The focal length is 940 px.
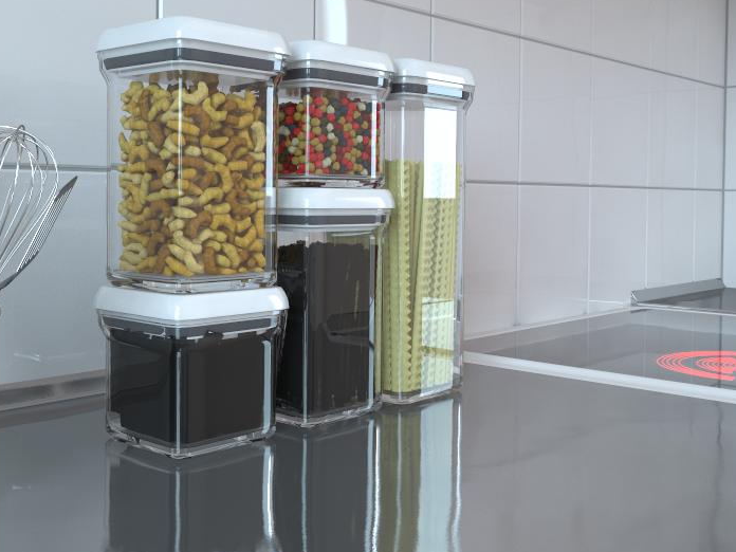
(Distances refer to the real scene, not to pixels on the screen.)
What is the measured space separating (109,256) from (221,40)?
155mm

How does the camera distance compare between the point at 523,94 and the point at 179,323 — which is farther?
the point at 523,94

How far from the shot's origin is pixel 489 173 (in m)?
1.15

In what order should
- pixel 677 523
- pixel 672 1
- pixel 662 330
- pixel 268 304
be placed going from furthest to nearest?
1. pixel 672 1
2. pixel 662 330
3. pixel 268 304
4. pixel 677 523

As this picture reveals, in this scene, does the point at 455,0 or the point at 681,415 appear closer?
the point at 681,415

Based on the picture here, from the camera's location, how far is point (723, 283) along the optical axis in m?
1.72

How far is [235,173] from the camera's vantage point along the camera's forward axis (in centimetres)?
57

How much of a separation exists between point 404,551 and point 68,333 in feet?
1.31

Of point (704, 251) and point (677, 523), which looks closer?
point (677, 523)

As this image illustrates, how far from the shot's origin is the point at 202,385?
563 millimetres

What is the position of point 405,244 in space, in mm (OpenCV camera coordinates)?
(28, -24, 703)

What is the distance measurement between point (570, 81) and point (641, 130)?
0.75ft

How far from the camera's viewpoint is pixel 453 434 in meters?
0.63

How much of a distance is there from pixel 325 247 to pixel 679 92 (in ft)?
3.63

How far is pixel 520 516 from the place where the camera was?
47 centimetres

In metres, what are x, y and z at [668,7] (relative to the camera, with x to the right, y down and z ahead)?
(0.49, -0.43, 1.51)

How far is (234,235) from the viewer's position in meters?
0.57

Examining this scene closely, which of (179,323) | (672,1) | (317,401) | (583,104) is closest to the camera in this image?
(179,323)

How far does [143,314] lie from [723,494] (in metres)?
0.34

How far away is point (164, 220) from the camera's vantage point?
1.81ft

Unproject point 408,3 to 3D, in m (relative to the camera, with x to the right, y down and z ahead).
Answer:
(0.04, -0.30, 1.01)

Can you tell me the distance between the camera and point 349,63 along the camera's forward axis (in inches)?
24.9

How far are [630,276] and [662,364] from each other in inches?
22.0
